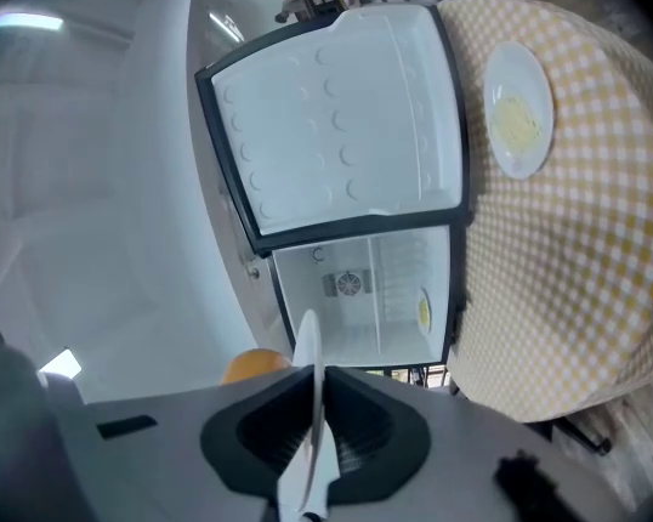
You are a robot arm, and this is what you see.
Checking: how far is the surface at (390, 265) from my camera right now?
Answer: 23.4 inches.
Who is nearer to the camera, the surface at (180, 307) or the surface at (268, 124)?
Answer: The surface at (268, 124).
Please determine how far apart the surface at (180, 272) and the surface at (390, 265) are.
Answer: 77.9 inches.
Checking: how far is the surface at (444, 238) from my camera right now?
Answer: 14.5 inches.
